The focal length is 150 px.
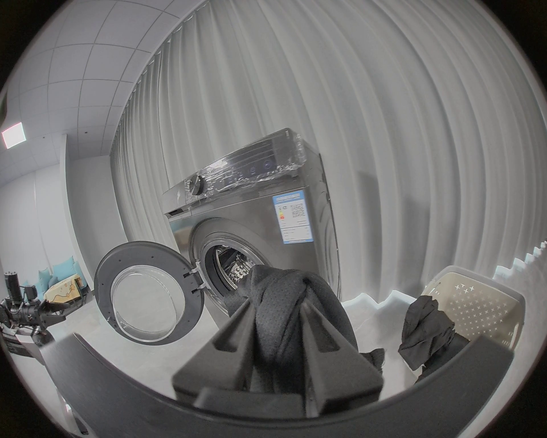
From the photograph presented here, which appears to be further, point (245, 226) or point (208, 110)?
point (208, 110)

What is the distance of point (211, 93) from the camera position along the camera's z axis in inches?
30.27

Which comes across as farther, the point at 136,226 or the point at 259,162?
the point at 136,226

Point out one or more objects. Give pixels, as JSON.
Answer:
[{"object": "cloth", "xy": [285, 291]}]

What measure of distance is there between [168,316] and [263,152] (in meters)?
0.665

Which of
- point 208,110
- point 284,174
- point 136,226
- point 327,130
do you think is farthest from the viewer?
point 136,226

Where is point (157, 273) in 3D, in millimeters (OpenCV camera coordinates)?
(-425, 202, 437)

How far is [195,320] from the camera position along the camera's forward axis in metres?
0.509

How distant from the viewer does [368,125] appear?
1.594ft

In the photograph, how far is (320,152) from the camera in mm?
602

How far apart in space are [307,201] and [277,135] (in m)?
0.147

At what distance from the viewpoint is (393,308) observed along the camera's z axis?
1.915 ft

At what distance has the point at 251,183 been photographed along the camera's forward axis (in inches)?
12.44

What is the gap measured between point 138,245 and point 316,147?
0.822m

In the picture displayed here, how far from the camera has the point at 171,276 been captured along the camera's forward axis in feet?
1.549

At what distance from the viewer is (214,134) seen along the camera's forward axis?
2.755 ft

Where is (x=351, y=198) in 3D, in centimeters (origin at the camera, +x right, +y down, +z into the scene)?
(35.8, -9.6, 62.6)

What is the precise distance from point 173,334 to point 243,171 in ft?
2.294
